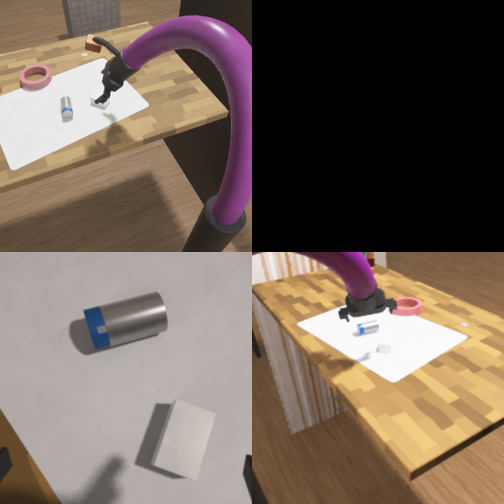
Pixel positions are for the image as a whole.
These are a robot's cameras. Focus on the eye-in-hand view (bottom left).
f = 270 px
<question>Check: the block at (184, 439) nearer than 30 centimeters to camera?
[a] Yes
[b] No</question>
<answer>[a]</answer>
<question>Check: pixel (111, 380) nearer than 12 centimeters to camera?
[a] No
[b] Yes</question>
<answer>[a]</answer>
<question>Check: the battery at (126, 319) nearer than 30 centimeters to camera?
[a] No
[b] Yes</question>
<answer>[b]</answer>
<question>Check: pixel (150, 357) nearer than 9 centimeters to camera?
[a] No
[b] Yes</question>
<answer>[a]</answer>
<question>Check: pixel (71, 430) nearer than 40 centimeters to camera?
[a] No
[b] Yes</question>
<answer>[b]</answer>
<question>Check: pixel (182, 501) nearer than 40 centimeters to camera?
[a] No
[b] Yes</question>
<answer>[b]</answer>
